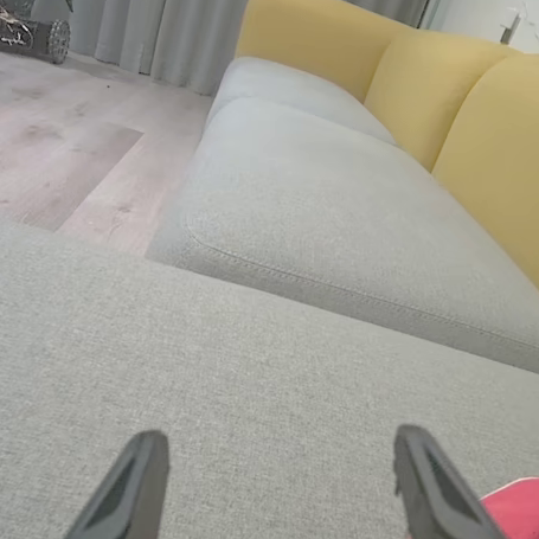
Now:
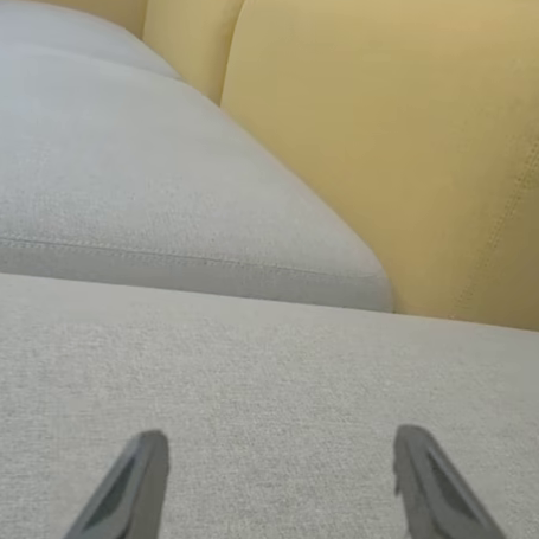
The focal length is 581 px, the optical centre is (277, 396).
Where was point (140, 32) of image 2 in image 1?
[363, 99]
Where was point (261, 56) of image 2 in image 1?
[483, 136]
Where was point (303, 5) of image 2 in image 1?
[537, 97]
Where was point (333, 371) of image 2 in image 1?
out of view
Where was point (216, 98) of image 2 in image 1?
[429, 168]
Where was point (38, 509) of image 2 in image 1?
[339, 466]
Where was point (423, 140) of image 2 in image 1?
out of view
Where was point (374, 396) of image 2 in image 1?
out of view
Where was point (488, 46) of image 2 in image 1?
out of view
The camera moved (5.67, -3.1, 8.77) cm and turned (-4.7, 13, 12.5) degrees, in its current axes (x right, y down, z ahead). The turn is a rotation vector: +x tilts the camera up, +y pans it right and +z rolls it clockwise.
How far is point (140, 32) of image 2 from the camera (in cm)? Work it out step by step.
Same point in image 1: (363, 99)
Lens distortion: too large to triangulate
Estimated depth ≈ 237.4 cm
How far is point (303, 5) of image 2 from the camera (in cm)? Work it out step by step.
Same point in image 1: (537, 97)
Lens distortion: too large to triangulate
Estimated depth ≈ 106.0 cm
